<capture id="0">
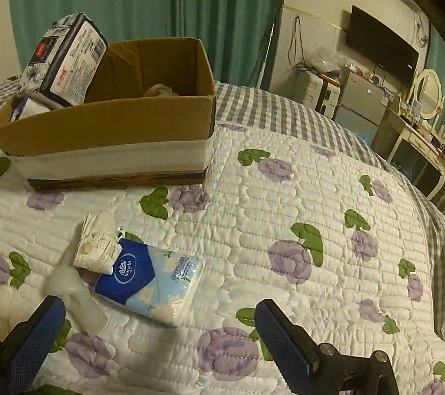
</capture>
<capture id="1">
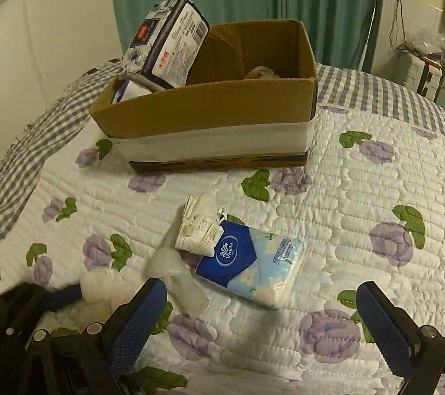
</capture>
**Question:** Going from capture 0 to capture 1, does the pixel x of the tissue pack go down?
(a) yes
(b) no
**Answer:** (b)

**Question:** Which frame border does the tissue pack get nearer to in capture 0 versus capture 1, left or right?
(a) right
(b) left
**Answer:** (b)

